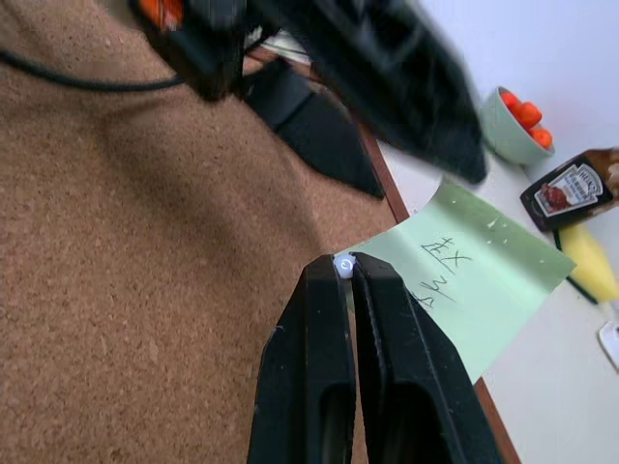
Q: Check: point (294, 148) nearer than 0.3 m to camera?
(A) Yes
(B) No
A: (A) Yes
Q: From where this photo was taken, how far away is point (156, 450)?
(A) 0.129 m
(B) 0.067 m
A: (A) 0.129 m
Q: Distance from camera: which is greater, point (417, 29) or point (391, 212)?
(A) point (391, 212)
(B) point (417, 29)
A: (A) point (391, 212)
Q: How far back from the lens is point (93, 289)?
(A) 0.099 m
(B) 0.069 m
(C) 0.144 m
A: (C) 0.144 m
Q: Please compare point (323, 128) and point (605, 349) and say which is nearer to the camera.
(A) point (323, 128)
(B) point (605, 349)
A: (A) point (323, 128)
